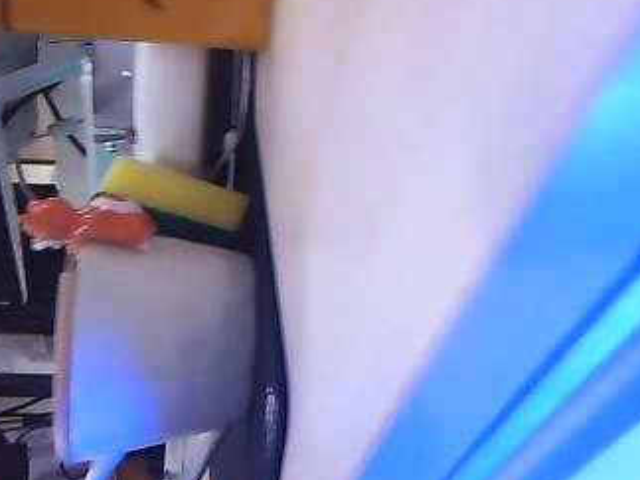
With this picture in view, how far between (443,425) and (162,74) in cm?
33.5

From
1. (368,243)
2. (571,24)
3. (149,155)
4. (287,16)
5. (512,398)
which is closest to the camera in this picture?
(571,24)

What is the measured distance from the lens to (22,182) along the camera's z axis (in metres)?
0.909

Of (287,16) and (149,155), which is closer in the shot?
(287,16)

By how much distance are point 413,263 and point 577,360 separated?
36 millimetres

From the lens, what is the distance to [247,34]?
432 mm

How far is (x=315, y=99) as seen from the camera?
296 millimetres

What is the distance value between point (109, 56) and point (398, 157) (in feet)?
1.762

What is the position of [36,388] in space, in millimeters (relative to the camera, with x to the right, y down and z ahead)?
(-423, 220, 1463)

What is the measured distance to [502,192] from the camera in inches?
5.13

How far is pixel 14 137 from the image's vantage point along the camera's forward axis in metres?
0.842

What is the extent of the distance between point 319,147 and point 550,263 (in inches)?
6.28

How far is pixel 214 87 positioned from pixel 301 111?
181 millimetres

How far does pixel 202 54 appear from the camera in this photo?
0.489 meters

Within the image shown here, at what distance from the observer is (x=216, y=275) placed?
417mm

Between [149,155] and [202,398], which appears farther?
[149,155]

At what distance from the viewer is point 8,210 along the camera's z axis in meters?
0.889

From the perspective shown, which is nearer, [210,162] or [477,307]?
[477,307]

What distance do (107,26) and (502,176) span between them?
33.1 centimetres

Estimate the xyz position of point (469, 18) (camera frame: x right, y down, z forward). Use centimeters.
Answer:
(2.5, -3.7, 14.6)

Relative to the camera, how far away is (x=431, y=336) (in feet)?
0.540

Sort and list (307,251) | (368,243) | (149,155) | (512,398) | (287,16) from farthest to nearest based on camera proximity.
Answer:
(149,155), (287,16), (307,251), (368,243), (512,398)

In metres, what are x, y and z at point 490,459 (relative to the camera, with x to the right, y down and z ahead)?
(0.041, 0.053, 0.219)
